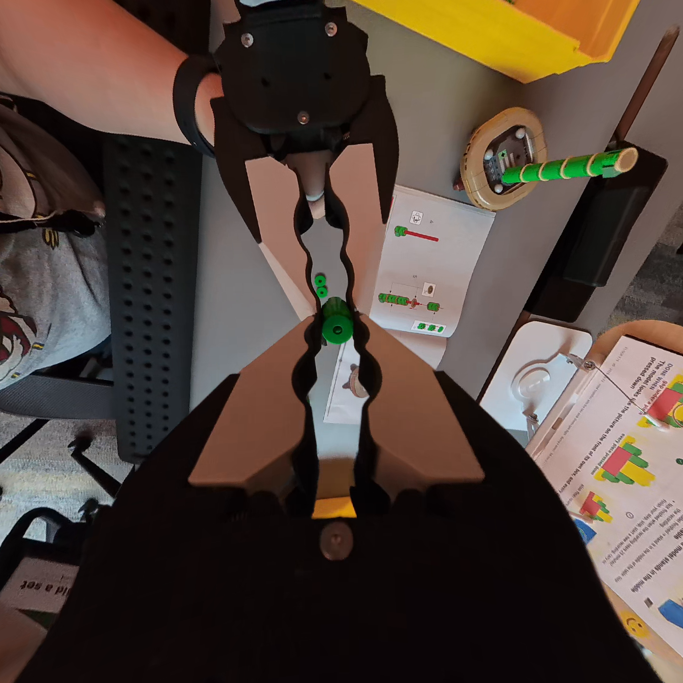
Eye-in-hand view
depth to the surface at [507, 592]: 4 centimetres
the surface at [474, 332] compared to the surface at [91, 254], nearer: The surface at [91, 254]
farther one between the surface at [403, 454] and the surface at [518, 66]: The surface at [518, 66]
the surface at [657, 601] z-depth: 32 centimetres
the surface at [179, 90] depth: 21 centimetres
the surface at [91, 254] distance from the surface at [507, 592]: 49 centimetres
